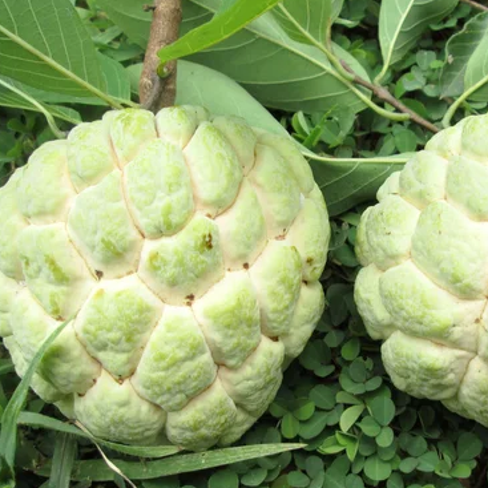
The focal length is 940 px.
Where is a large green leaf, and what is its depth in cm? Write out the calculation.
Location: (244, 105)
Endpoints: (134, 65), (374, 190)
Size in the image = sqrt((374 - 134)^2 + (190 - 65)^2) = 271 px
Actual size ≈ 7.8 cm
Depth = focal length * actual size / size in the image = 940 * 7.8 / 271 = 27.1 cm
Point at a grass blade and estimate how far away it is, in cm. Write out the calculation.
Location: (172, 464)
Endpoints: (39, 472), (305, 446)
Size in the image = sqrt((305 - 39)^2 + (472 - 446)^2) = 267 px
Actual size ≈ 7.1 cm
Depth = focal length * actual size / size in the image = 940 * 7.1 / 267 = 25.0 cm
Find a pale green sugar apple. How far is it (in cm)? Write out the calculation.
Location: (157, 271)
Endpoints: (5, 341), (322, 197)
Size in the image = sqrt((322 - 5)^2 + (341 - 197)^2) = 348 px
Actual size ≈ 8.3 cm
Depth = focal length * actual size / size in the image = 940 * 8.3 / 348 = 22.4 cm
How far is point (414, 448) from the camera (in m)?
0.258
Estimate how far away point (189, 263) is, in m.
0.217
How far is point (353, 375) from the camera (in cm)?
26.4
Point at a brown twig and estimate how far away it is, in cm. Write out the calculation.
Location: (390, 99)
Endpoints: (341, 61), (438, 132)
Size in the image = sqrt((438 - 341)^2 + (132 - 61)^2) = 120 px
Actual size ≈ 3.7 cm
Depth = focal length * actual size / size in the image = 940 * 3.7 / 120 = 29.0 cm
